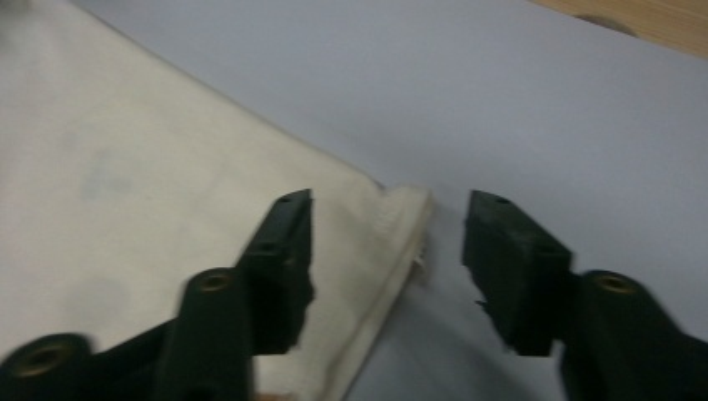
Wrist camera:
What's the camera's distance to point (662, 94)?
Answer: Roughly 15.4 centimetres.
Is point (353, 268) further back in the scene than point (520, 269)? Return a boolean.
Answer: True
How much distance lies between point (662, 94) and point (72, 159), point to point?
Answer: Around 26.0 centimetres, point to point.
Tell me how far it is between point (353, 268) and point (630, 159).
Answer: 11.6 centimetres or so.
